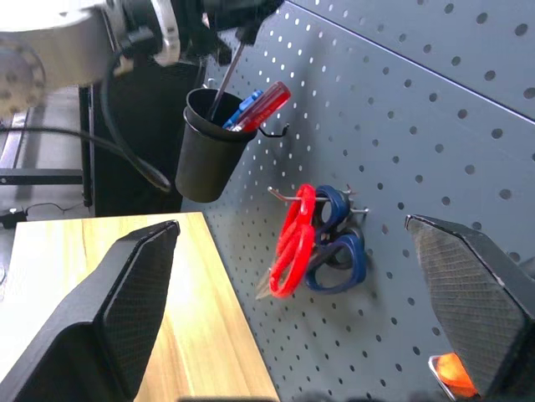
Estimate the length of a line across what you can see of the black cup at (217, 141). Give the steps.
Actual size ≈ 12.7 cm
Edge pixels: (210, 201), (223, 94)
Size in the image = √((223 - 210)² + (201 - 94)²) = 108 px
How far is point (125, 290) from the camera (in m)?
0.069
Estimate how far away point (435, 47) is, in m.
0.210
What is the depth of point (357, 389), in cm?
28.1
